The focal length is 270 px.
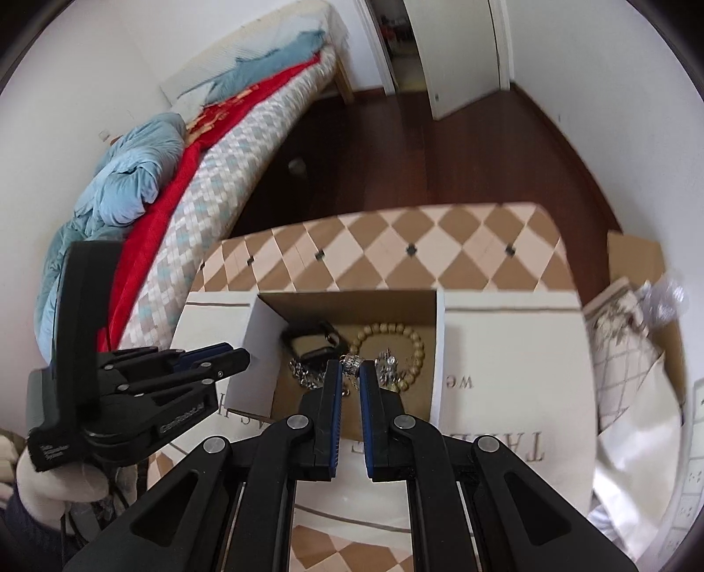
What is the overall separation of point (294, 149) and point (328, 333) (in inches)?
61.36

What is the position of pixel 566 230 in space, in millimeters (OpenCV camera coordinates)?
(763, -244, 711)

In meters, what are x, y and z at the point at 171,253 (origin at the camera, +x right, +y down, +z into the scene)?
(-0.381, -0.098, 0.484)

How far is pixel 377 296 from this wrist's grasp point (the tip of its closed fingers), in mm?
113

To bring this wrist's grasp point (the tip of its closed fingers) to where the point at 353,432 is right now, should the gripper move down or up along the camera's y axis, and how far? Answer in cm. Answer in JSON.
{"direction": "down", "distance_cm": 9.1}

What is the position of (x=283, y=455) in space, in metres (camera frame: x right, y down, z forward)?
(-0.018, 0.042, 0.063)

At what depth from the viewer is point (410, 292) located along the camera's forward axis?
220 mm

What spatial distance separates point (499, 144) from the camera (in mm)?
993

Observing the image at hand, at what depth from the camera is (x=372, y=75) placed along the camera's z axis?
1.45m

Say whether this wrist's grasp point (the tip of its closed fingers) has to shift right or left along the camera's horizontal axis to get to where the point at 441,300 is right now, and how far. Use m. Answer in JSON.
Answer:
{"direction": "right", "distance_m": 0.070}

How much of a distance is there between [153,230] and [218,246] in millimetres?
228

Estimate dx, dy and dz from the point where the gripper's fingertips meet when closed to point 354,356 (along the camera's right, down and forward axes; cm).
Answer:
(0.3, 2.0, 13.7)

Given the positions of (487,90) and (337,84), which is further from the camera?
(337,84)

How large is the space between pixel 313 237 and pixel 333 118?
1654mm

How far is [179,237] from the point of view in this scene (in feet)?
1.65

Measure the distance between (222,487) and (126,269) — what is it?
63.7cm

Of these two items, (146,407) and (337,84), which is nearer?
(146,407)

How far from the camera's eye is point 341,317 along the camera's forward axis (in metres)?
0.28

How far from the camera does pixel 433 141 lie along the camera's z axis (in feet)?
3.68

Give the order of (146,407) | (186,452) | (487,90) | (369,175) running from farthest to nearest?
(487,90), (369,175), (186,452), (146,407)

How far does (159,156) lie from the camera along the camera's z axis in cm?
54.6

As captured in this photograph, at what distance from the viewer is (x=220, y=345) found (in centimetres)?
21.0

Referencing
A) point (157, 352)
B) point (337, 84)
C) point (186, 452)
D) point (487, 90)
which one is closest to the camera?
point (157, 352)

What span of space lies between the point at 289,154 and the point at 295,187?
1.320ft

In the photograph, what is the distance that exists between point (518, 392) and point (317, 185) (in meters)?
1.20

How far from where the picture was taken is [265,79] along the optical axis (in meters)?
1.08

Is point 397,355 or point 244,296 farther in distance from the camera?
point 244,296
